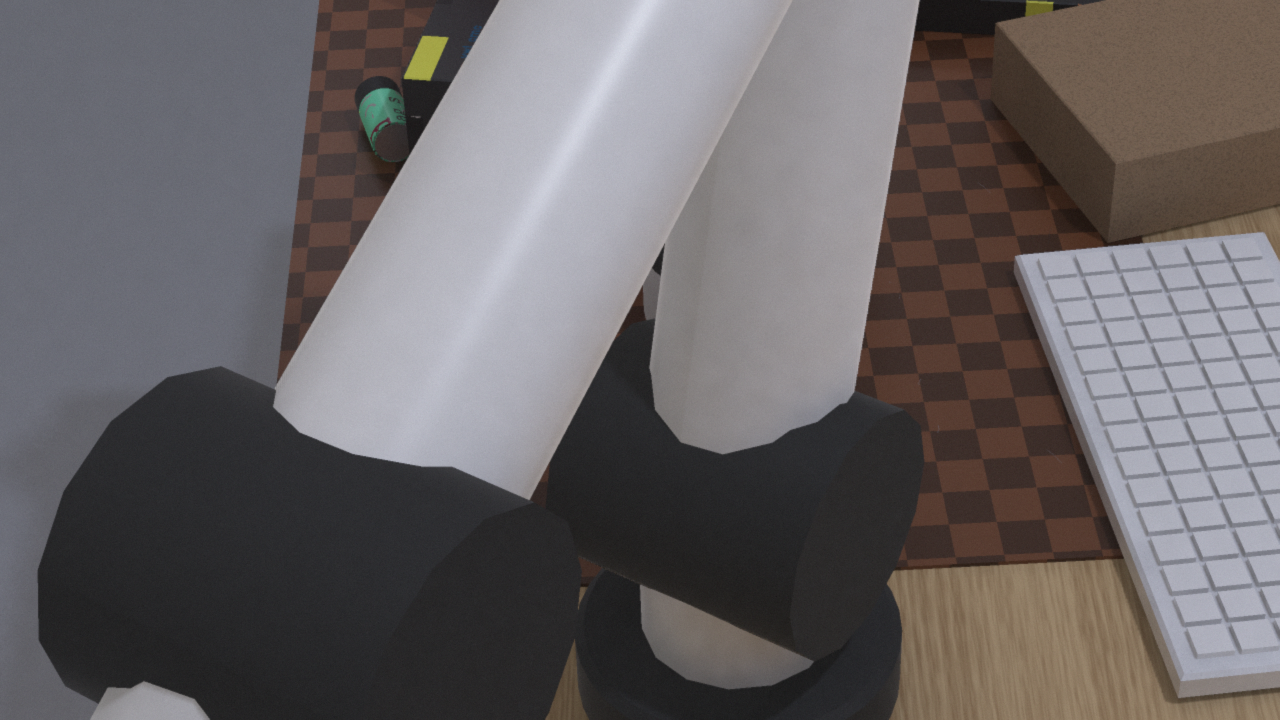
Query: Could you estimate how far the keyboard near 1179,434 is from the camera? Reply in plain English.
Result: Its depth is about 116.0 centimetres.
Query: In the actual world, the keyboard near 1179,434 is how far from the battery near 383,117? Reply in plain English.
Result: That's roughly 47.4 centimetres.
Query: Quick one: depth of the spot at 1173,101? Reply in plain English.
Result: It's roughly 131.5 centimetres from the lens.
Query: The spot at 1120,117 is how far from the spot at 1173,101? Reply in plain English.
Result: About 3.3 centimetres.
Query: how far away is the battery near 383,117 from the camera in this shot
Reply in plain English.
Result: Roughly 137.4 centimetres.
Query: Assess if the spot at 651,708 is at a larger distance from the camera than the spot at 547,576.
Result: Yes
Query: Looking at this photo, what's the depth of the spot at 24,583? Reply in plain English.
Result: Maybe 217.4 centimetres.
